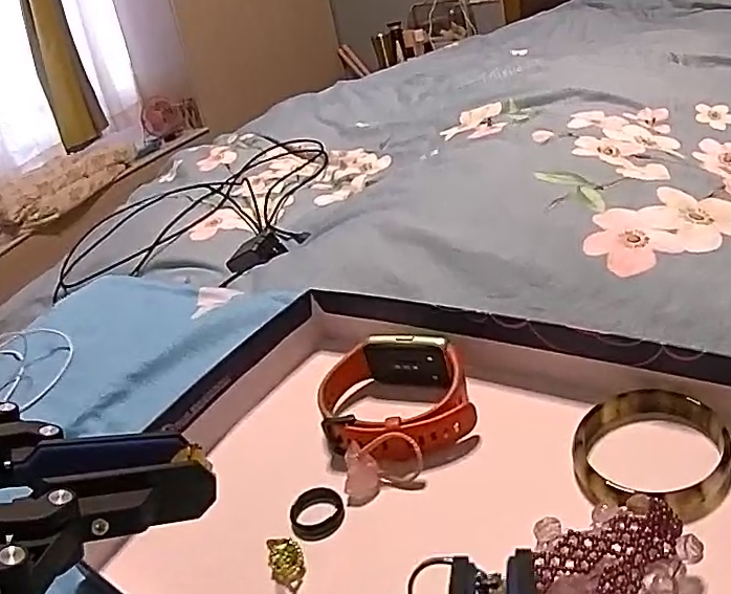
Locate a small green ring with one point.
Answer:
[285,562]

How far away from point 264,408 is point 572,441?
155 mm

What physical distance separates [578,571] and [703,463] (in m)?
0.073

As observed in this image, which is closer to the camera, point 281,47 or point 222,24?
point 222,24

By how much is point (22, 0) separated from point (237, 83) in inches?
40.63

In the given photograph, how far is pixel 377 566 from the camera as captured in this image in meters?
0.215

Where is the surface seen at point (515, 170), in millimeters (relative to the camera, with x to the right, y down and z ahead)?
(141, -126, 606)

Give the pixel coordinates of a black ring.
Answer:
[313,509]

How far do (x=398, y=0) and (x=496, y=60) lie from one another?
1.522 meters

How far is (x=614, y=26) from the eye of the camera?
4.817 feet

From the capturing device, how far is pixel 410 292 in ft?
1.725

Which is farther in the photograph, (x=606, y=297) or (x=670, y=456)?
(x=606, y=297)

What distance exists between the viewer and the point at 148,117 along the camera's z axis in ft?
8.445

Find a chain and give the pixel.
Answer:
(439, 579)

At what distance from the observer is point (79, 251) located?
40.31 inches

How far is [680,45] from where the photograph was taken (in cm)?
113.4

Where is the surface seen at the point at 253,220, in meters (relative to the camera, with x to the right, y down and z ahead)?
(-0.155, -0.108, 0.881)

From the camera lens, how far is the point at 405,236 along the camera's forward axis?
57.6 cm

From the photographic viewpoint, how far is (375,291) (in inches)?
21.27
